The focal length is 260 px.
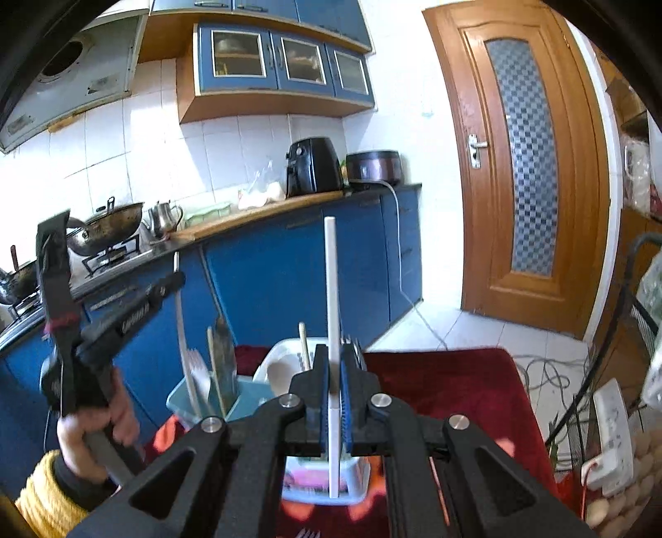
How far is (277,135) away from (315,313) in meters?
1.011

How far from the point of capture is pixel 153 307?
14.8 cm

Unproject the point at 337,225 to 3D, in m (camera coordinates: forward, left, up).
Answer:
(0.985, -0.021, 0.243)

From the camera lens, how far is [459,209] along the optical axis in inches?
49.56

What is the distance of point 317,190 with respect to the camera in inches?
42.65

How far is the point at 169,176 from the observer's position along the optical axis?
889 mm

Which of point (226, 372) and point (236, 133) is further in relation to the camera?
point (236, 133)

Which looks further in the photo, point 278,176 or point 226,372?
point 278,176

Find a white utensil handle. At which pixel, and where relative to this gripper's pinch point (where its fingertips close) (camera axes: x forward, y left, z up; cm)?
[332, 290], offset (-1.6, 0.1, 3.5)

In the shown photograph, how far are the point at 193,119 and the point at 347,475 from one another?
1339 mm

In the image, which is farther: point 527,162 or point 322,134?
point 322,134

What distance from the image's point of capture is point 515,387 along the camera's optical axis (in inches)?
11.48

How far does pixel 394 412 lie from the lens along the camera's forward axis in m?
0.072

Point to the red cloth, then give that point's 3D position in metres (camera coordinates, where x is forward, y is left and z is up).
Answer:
(455, 385), at (0.335, -0.190, -0.151)

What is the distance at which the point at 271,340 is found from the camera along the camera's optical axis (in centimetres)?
86.3

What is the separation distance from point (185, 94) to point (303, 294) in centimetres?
101.4

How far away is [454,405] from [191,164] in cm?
128.7

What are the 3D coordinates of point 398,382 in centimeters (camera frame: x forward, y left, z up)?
(37.1, -10.4, -15.0)

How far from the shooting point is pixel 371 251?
45.94 inches
